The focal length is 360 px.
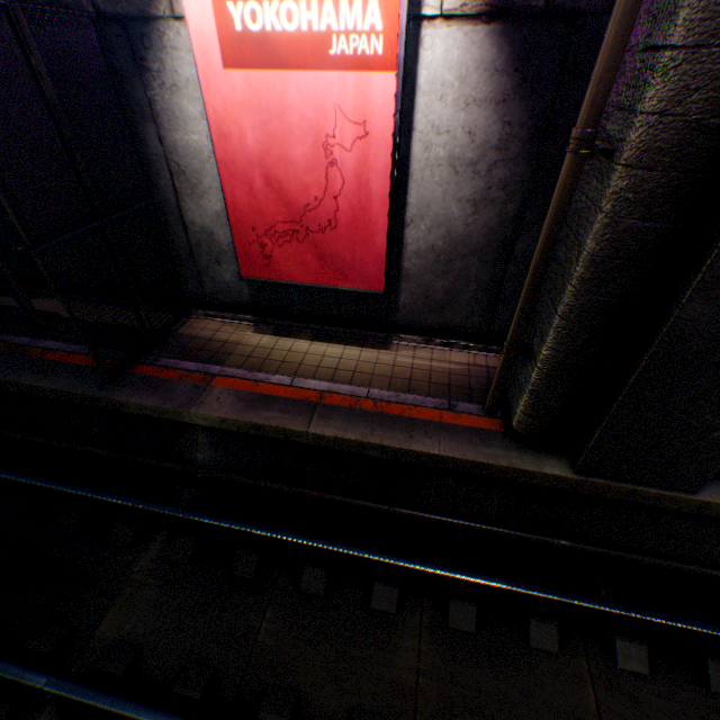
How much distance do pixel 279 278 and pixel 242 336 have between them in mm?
1738

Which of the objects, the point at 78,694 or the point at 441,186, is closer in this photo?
the point at 78,694

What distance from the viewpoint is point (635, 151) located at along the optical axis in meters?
3.12

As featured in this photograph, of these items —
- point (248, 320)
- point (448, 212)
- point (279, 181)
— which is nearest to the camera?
point (279, 181)

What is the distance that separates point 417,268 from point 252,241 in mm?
2910

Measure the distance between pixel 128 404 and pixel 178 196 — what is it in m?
3.83

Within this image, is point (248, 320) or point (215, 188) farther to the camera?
point (248, 320)

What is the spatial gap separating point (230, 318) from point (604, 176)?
22.7ft

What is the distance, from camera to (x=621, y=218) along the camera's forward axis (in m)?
3.39

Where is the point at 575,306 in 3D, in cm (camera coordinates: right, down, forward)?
(241, -60, 403)

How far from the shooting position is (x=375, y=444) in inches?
214

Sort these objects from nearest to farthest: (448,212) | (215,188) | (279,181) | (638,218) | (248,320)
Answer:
(638,218) → (279,181) → (448,212) → (215,188) → (248,320)

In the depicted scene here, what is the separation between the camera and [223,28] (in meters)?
4.41

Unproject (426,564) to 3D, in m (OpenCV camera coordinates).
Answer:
(0.91, 2.77, 4.88)

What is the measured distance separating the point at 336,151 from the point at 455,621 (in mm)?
6461

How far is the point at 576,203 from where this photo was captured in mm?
4137

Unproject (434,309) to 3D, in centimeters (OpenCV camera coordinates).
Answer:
(144, -96, 694)

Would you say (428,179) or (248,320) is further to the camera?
(248,320)

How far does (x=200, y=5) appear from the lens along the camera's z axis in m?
4.31

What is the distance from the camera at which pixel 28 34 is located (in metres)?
4.33

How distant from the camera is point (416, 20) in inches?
178

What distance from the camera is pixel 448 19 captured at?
175 inches

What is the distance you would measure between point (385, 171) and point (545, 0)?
2.50 m
